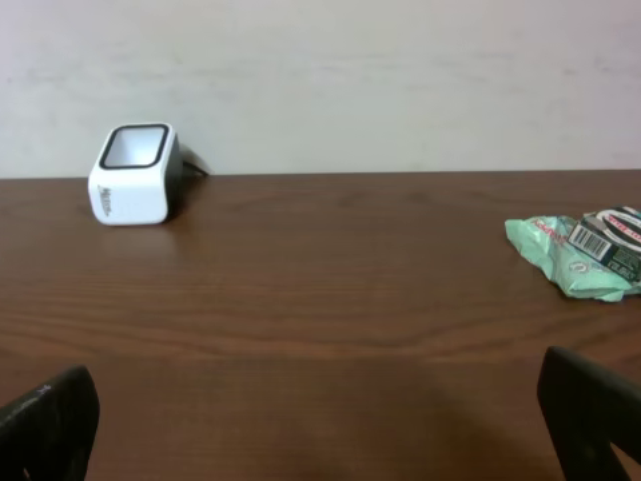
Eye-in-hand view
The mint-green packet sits 37.6 cm from the gripper's fingertips.
